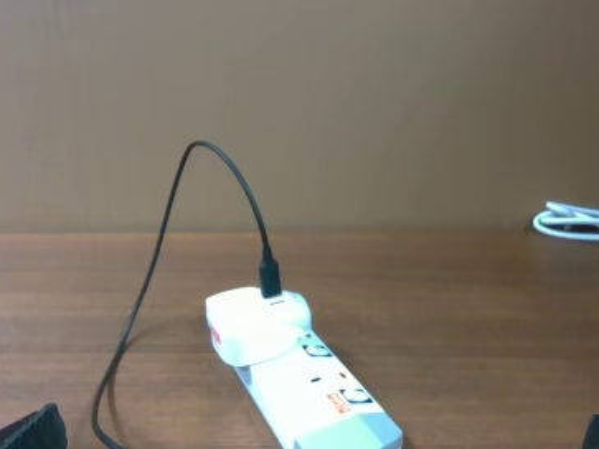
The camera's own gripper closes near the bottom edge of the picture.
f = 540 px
Q: Can you tell me the distance from the gripper's fingers to the white adapter seen at x=337, y=433? (in inches) Roughly is fine.
A: 9
